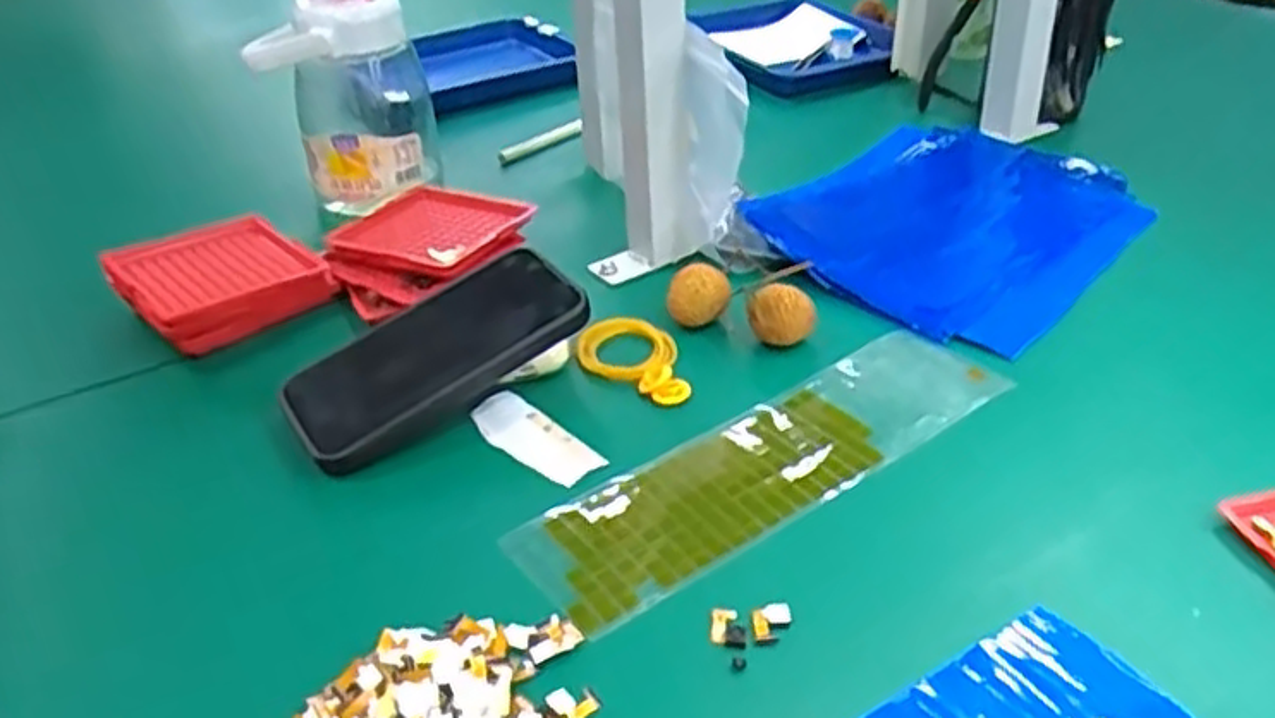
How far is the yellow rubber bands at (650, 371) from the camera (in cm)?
55.8
